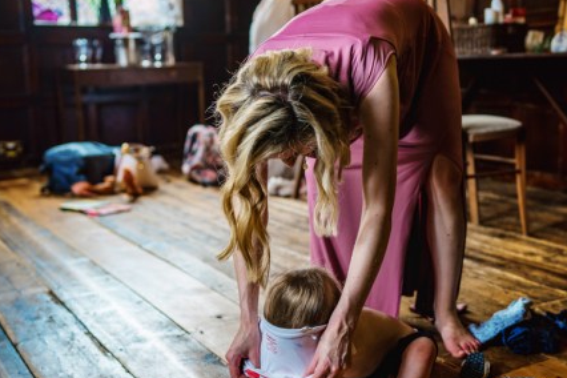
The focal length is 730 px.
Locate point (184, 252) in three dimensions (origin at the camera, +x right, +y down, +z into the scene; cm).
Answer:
(-42, 27, 314)

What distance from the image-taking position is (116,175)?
4743mm

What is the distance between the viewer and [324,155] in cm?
128

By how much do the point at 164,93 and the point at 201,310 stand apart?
4.11 meters

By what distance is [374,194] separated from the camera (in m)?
1.43

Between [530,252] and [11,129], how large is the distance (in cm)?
426

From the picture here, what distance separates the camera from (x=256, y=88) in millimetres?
1316

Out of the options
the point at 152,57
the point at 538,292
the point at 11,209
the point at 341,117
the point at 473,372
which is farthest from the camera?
the point at 152,57

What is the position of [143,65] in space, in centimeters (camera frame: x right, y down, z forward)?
(-104, -91, 552)

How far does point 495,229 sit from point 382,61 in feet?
6.62

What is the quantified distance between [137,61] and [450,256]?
13.1ft

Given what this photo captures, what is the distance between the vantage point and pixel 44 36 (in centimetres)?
573

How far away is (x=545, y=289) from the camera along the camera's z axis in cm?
241

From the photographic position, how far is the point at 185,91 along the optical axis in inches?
249

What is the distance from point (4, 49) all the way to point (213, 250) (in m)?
3.32

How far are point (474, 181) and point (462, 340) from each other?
1447 millimetres

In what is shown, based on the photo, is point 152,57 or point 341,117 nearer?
point 341,117

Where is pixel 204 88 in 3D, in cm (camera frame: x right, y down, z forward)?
(-65, -83, 612)

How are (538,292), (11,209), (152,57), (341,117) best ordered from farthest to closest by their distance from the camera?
(152,57) > (11,209) > (538,292) > (341,117)

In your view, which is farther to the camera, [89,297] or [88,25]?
[88,25]

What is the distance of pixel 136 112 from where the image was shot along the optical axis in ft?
20.1

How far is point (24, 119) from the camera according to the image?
19.0ft

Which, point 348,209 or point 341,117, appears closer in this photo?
point 341,117
